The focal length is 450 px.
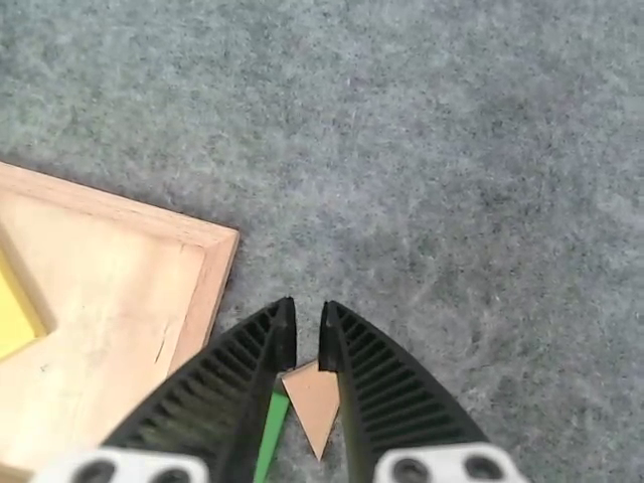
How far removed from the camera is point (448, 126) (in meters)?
0.203

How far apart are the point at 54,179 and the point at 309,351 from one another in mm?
121

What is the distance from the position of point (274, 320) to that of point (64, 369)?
105 mm

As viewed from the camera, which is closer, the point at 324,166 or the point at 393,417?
the point at 393,417

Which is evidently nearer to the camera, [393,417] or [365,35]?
[393,417]

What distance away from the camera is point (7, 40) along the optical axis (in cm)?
19.0

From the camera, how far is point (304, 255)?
18.9 centimetres

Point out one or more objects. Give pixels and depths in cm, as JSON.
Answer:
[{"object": "tray", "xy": [213, 271], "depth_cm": 18.2}]

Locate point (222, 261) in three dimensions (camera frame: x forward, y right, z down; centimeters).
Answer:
(18.1, -4.3, 0.8)

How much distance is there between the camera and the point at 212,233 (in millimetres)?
181

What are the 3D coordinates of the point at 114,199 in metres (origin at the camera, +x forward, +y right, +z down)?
(0.180, -0.086, -0.017)

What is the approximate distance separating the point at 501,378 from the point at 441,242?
2.45 inches

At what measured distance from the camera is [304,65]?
0.201 m

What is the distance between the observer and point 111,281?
0.179 meters

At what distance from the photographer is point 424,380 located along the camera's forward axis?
96mm

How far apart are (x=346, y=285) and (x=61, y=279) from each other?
0.112m

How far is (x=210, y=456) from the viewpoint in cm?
7.6
